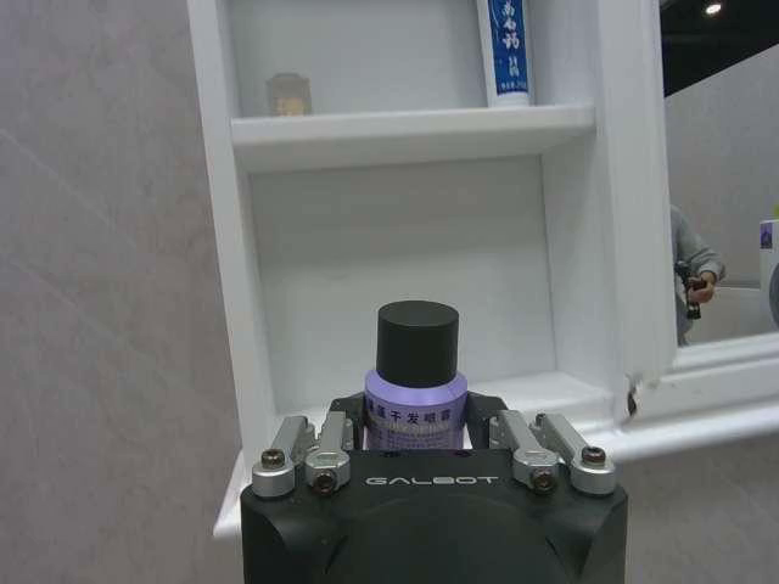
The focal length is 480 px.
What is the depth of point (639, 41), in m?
0.35
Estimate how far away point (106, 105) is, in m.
0.39
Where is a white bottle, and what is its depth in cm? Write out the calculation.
Position in the image: (506, 78)
Endpoints: (482, 54), (527, 52)
Size in the image = sqrt((527 - 482)^2 + (54 - 52)^2) = 45 px
Actual size ≈ 3.7 cm
Depth = focal length * actual size / size in the image = 480 * 3.7 / 45 = 39.5 cm
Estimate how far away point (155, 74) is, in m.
0.39
